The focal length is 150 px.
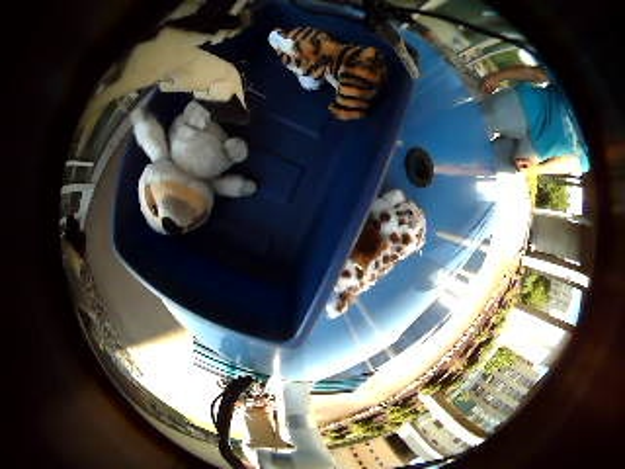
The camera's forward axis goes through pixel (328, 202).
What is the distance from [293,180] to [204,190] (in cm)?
10.4

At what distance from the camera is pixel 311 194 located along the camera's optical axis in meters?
0.187

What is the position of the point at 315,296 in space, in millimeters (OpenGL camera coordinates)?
(-8, -60, -105)

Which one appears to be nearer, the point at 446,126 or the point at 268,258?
the point at 268,258

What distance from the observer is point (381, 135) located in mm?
106

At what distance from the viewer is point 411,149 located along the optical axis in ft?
0.721

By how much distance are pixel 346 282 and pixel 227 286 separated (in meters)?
0.129

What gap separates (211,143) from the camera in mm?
108

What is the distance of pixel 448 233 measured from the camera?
0.269 metres

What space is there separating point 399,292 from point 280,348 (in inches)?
9.48

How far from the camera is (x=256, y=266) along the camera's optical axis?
0.179m

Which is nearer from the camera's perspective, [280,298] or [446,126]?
[280,298]

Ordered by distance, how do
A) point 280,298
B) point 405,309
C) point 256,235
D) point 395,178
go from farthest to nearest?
point 405,309, point 395,178, point 256,235, point 280,298

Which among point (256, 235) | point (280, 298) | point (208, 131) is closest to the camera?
point (208, 131)

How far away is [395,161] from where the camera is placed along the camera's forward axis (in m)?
0.216

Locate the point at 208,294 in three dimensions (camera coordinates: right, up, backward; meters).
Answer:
(-0.115, -0.075, -0.108)

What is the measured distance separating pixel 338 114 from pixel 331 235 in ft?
0.404

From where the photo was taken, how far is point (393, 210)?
151mm

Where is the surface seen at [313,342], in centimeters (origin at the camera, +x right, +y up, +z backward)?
(-2.3, -23.6, -22.3)

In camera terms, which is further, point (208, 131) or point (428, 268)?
point (428, 268)

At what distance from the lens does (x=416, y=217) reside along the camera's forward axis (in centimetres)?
14.5

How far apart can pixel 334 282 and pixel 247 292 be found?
4.20 inches

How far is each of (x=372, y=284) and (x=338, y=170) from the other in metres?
0.133
